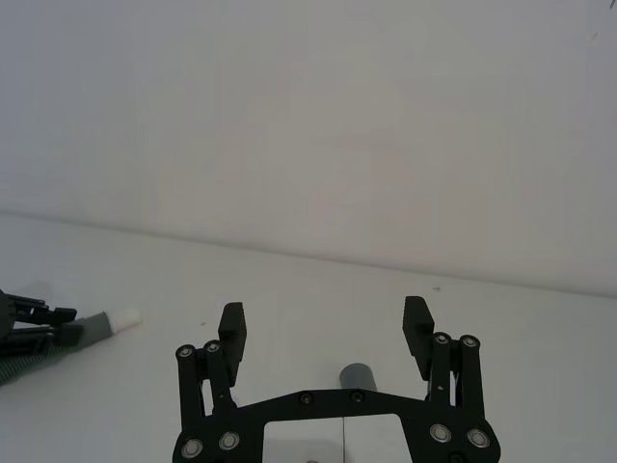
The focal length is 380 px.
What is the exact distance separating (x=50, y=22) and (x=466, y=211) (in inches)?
20.90

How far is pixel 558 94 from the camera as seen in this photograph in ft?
1.23

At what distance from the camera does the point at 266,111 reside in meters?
0.44

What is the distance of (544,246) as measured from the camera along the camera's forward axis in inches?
17.96

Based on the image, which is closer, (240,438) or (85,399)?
(240,438)

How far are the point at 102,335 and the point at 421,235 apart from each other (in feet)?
1.21

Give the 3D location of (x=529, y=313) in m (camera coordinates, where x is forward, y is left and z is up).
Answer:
(0.415, -0.242, -0.090)

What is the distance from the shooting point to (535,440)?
28.9cm

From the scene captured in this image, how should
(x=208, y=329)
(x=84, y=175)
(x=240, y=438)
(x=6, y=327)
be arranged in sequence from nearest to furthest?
(x=240, y=438) < (x=6, y=327) < (x=208, y=329) < (x=84, y=175)

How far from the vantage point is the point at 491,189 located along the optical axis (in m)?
0.43

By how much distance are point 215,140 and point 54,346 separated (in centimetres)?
27.6

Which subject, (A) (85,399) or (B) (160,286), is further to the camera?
(B) (160,286)

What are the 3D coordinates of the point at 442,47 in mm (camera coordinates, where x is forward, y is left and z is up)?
(373, -131, 182)

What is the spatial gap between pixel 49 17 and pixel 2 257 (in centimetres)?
29.1

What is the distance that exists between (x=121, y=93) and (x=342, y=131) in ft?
0.90

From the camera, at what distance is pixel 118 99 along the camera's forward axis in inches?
18.19

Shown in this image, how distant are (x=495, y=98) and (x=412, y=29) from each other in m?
0.11

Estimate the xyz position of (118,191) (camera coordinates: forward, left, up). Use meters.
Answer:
(0.528, 0.270, 0.056)

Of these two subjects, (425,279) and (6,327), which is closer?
(6,327)

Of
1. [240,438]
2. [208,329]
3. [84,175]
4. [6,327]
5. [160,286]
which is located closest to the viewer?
[240,438]

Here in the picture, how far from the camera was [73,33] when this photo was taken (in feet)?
1.42

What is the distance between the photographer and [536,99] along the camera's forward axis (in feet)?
1.25

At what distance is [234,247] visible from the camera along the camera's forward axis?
0.52 metres
